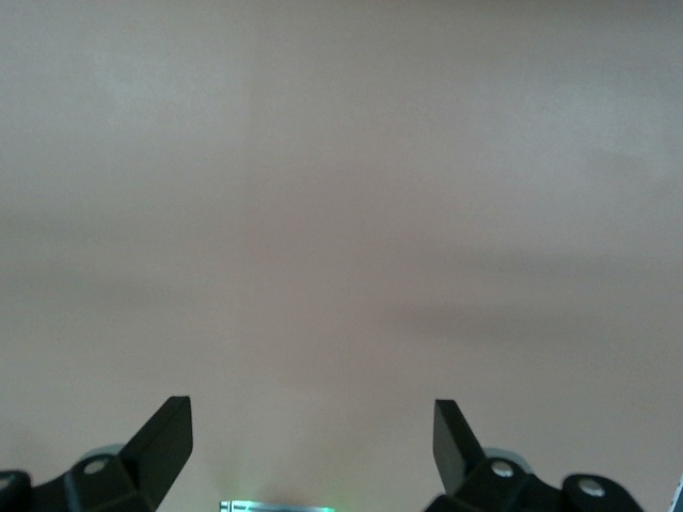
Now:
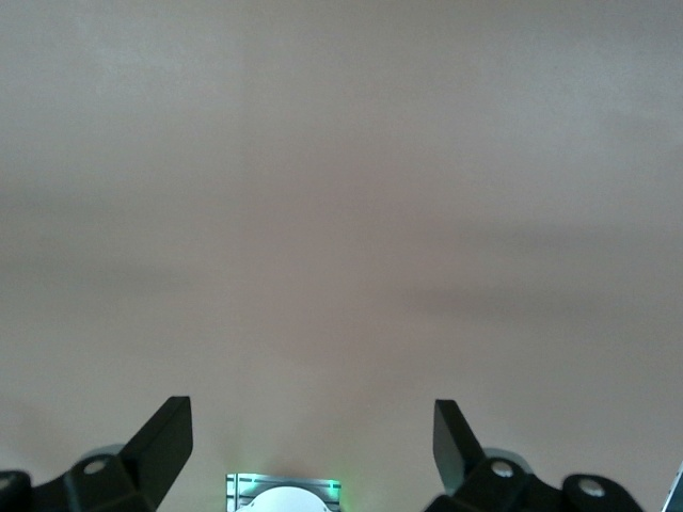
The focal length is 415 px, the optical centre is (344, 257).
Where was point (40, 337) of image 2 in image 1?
[39, 360]
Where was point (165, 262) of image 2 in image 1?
[168, 287]
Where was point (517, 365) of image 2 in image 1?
[510, 391]
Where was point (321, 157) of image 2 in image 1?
[322, 187]
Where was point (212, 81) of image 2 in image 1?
[220, 115]
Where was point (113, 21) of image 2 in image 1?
[128, 59]
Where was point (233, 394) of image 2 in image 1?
[230, 418]
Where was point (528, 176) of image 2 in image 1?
[519, 208]
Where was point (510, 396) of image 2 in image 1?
[504, 422]
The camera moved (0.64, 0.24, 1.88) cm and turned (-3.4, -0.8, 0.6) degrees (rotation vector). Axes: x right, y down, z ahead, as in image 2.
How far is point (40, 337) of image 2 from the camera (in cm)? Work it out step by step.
Match in image 1: (39, 360)
Lens distortion: small
With the camera's turn undone = (39, 360) rotated by (3.4, 0.8, -0.6) degrees = (53, 336)
Parallax in x = 53 − 40 = 13 px
Pixels from centre = 53 − 344 = -291 px
Depth = (focal length × move right − pixels from centre × move ahead) / parallax = (415 × 0.64 − (-291) × 1.88) / 13 = (265.6 − (-547.08)) / 13 = 812.68 / 13 = 62.5 cm
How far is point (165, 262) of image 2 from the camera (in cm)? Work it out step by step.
Match in image 1: (168, 287)
Lens distortion: small
With the camera's turn undone = (168, 287) rotated by (3.4, 0.8, -0.6) degrees = (175, 264)
Parallax in x = 175 − 165 = 10 px
Pixels from centre = 175 − 344 = -169 px
Depth = (focal length × move right − pixels from centre × move ahead) / parallax = (415 × 0.64 − (-169) × 1.88) / 10 = (265.6 − (-317.72)) / 10 = 583.32 / 10 = 58.3 cm
